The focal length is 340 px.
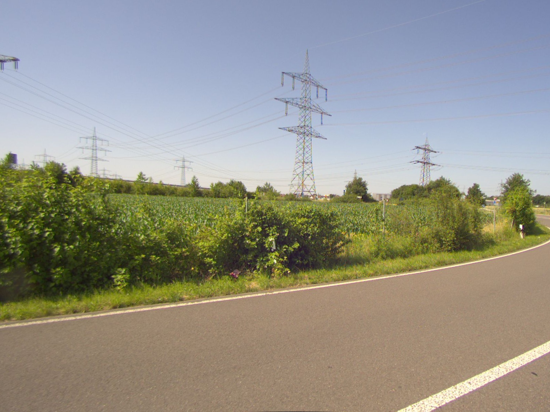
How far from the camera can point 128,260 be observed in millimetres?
7136

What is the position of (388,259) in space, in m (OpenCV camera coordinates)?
(3.52, 1.58, 10.29)

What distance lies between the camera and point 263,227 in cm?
877

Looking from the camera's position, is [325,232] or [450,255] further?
[450,255]

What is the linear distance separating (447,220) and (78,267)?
12390mm

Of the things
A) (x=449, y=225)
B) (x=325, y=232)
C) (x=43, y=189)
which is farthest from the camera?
(x=449, y=225)

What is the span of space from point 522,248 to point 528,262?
4.61 meters

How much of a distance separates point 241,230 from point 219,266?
0.94m

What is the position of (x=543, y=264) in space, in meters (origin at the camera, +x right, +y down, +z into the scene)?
(7.89, 1.67, 9.41)

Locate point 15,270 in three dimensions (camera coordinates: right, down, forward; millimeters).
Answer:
(-4620, 1112, 6383)

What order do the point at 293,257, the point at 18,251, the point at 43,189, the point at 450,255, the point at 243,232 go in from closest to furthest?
the point at 18,251 → the point at 43,189 → the point at 243,232 → the point at 293,257 → the point at 450,255

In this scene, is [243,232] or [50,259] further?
[243,232]

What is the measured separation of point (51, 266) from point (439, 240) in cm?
1244

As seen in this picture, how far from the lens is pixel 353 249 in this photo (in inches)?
425

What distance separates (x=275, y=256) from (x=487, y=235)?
1345 cm

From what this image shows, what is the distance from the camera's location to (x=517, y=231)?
18.6m

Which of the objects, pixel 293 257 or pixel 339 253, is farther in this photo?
pixel 339 253

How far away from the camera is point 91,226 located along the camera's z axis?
686cm

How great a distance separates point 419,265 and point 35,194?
9328 mm

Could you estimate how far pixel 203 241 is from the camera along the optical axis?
803 cm

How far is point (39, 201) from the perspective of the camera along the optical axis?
659 centimetres

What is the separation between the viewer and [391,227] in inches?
652

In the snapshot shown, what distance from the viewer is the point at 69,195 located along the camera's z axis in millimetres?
6825
